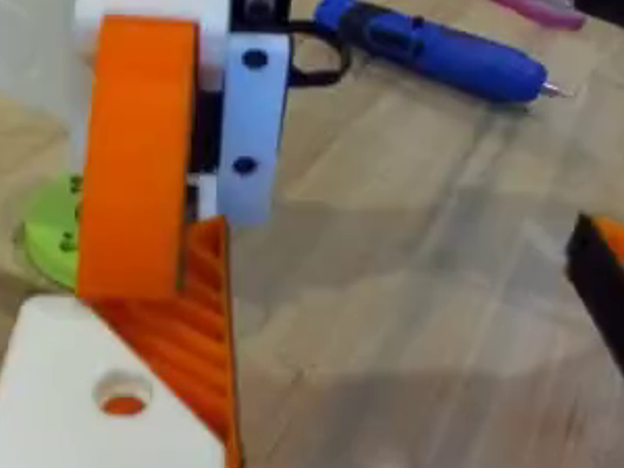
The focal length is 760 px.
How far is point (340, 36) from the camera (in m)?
0.674
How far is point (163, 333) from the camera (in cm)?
12.1
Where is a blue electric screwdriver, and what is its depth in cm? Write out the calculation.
Location: (444, 53)
Edge pixels: (318, 13), (564, 95)
Apparent span = √((564 − 318)² + (95 − 13)²) = 259 px
Physical span ≈ 23.5 cm
Depth = focal length × physical span / apparent span = 760 × 23.5 / 259 = 69.0 cm
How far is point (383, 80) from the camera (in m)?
0.649
